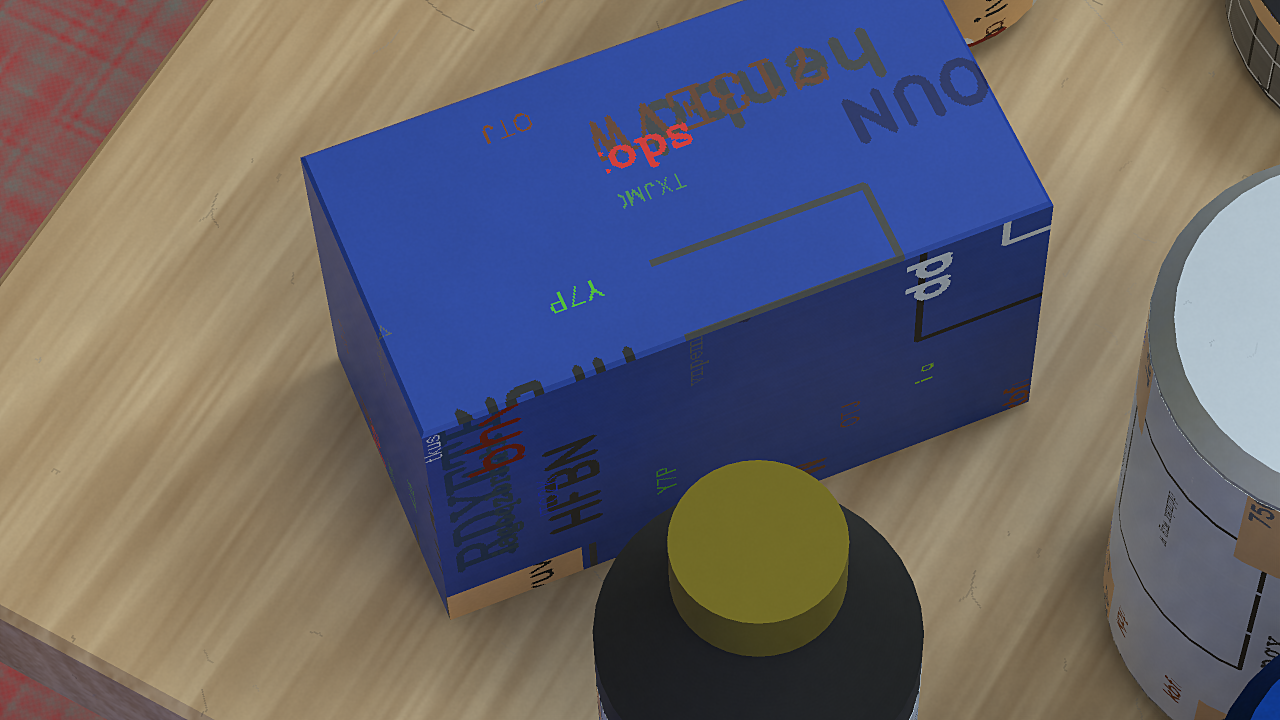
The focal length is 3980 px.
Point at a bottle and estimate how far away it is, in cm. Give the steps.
Pixel: (758, 609)
Edge pixels: (600, 590), (915, 590)
Size in pixels = 915 - 600 = 315 px
Actual size ≈ 5.4 cm
Depth = focal length · actual size / size in pixels = 3980 · 5.4 / 315 = 68.2 cm
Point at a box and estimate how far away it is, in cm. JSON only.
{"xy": [677, 276], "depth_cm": 72.6}
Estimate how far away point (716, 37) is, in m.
0.75
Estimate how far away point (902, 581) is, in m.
0.69
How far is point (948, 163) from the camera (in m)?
0.74
